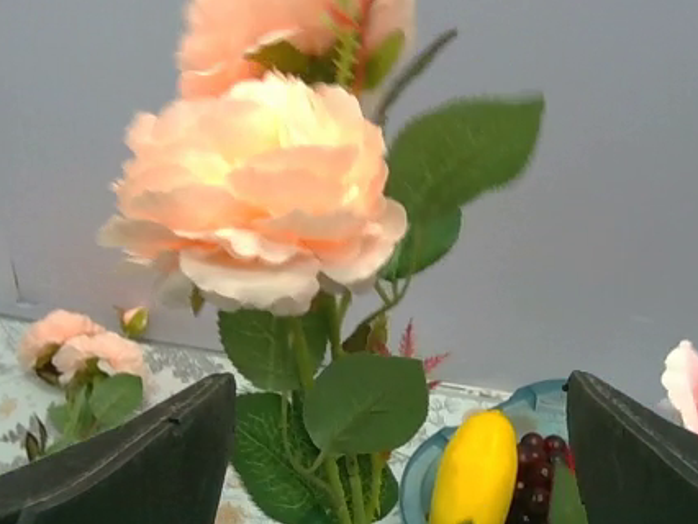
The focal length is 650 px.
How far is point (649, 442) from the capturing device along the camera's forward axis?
0.09 meters

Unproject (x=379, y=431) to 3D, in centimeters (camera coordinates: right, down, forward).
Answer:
(0.8, 4.5, 16.8)

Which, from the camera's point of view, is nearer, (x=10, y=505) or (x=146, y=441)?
(x=10, y=505)

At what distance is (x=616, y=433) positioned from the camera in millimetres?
109

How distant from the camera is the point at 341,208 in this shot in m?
0.15

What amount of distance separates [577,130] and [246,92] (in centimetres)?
40.0

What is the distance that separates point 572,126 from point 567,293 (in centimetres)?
16.2

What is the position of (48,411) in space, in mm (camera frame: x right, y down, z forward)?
(-268, 135, 589)

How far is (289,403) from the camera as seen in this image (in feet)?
0.58

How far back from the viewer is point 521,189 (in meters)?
0.54

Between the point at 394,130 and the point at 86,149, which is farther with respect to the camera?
the point at 86,149

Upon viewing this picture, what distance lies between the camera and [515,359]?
0.63 m

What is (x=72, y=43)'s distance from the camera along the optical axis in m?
0.54

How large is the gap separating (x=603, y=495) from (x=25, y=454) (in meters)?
0.55

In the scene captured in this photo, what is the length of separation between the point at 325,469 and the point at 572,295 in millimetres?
457

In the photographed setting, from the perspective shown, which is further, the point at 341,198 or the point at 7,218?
the point at 7,218

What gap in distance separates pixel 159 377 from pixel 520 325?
0.35 m

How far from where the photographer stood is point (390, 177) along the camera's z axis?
0.600 feet

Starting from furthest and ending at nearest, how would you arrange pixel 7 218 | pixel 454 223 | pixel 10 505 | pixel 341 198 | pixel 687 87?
pixel 7 218
pixel 687 87
pixel 454 223
pixel 341 198
pixel 10 505

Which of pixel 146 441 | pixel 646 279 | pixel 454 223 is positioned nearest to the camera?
pixel 146 441

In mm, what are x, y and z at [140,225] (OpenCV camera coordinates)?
(-48, -8, 154)

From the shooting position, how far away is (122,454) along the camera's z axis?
0.10 metres

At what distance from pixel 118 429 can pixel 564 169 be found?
47.6cm
